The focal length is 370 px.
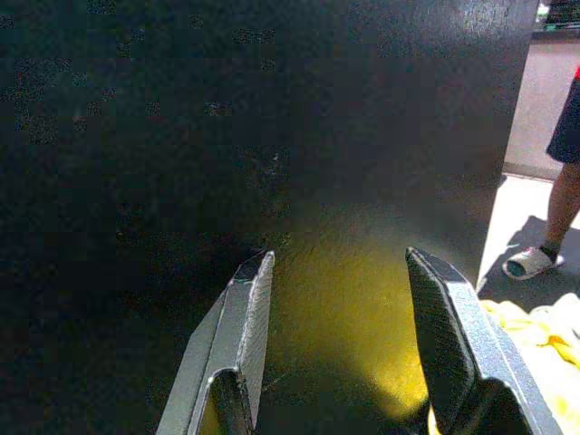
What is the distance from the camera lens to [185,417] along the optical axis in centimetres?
6.0

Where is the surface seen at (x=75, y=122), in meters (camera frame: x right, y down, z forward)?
(-0.045, -0.020, 0.076)

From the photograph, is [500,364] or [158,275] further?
[158,275]

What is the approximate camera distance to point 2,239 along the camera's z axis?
7.3 centimetres

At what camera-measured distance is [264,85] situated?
4.15 inches

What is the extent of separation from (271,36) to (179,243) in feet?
0.20

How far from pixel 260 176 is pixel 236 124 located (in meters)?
0.02

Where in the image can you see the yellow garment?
[535,334]

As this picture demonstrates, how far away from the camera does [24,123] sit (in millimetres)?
70

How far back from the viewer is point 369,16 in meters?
0.14

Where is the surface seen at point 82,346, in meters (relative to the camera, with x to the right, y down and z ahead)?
(-0.052, 0.031, 0.090)

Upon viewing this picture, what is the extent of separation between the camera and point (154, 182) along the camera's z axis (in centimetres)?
9.0

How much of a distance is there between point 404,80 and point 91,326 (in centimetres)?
16.8

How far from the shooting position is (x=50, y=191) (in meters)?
0.08

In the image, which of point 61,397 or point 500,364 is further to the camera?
point 61,397

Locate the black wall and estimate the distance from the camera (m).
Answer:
[227, 136], 0.101 m

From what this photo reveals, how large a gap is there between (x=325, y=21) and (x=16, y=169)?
9.6 cm

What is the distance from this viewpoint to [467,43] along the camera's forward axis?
0.24 m
